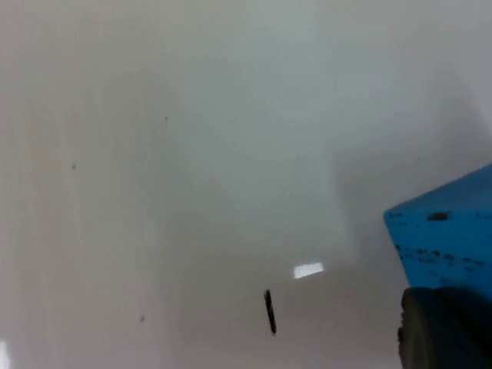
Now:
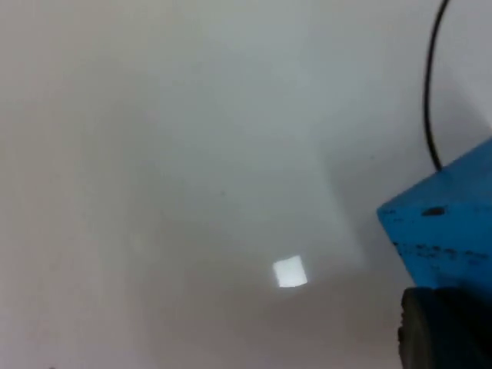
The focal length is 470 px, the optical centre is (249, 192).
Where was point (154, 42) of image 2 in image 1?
[369, 23]
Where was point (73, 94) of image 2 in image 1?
[299, 59]
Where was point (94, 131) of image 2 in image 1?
[312, 94]
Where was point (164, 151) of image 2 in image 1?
[368, 119]
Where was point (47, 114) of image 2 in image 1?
[277, 74]
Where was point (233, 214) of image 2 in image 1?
[420, 183]
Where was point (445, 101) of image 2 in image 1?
out of view
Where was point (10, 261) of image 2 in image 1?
[236, 196]
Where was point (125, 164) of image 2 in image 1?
[335, 126]
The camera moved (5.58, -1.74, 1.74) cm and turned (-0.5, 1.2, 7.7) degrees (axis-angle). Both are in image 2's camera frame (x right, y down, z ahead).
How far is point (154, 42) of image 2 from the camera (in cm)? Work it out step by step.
Same point in image 1: (369, 23)
Lens distortion: small
Without the rotation = (369, 23) rotated by (0.5, -1.2, -7.7) degrees = (335, 5)
Shift in x = 335 - 154 = 181 px
Pixels from centre = 335 - 249 = 86 px
Depth = (focal length · move right - pixels from centre · move ahead) / shift = (470 · 5.58 - 86 · 1.74) / 181 = (2622.6 - 149.64) / 181 = 2472.96 / 181 = 13.7 cm
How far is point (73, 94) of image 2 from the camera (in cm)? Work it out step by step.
Same point in image 1: (299, 59)
Lens distortion: small
Without the rotation = (299, 59) rotated by (0.5, -1.2, -7.7) degrees = (271, 50)
Shift in x = 271 - 73 = 198 px
Pixels from centre = 271 - 249 = 22 px
Depth = (focal length · move right - pixels from centre · move ahead) / shift = (470 · 5.58 - 22 · 1.74) / 198 = (2622.6 - 38.28) / 198 = 2584.32 / 198 = 13.1 cm
